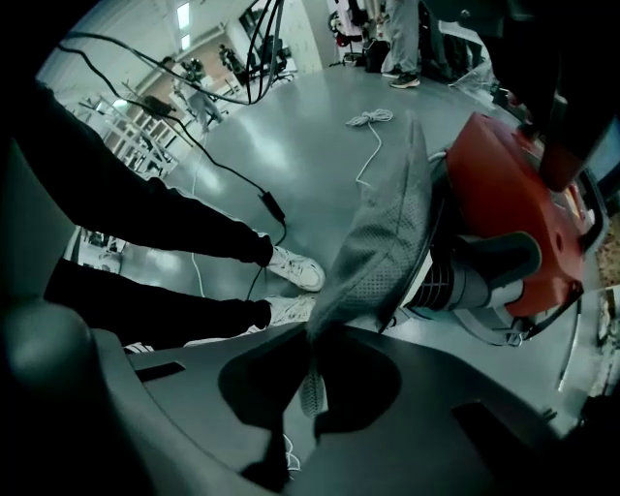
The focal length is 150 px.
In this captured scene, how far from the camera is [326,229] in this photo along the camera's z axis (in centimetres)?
56.3

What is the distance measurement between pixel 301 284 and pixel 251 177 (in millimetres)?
711

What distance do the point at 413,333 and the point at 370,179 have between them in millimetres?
614

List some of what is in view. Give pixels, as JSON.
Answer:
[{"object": "red vacuum cleaner", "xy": [513, 193]}, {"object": "cable", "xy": [232, 170]}]

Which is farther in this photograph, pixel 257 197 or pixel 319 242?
pixel 257 197

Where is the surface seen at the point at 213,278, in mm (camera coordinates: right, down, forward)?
(-491, 141, 628)

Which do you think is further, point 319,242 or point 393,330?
point 319,242

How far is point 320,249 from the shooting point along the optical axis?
1.797 feet

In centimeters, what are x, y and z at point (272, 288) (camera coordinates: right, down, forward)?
(-15.9, 14.8, 54.1)

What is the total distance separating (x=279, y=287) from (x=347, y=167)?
60.5 cm

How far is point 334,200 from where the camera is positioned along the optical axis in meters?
0.589

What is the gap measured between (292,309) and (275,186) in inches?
23.42

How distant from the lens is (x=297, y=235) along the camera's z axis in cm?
58.9

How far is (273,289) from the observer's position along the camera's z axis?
0.539 meters

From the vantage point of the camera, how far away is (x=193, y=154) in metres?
1.241

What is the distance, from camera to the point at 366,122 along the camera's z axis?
0.677 m

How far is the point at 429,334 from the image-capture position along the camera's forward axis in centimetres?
37.5

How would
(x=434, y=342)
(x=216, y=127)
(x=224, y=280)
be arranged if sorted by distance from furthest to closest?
1. (x=216, y=127)
2. (x=224, y=280)
3. (x=434, y=342)
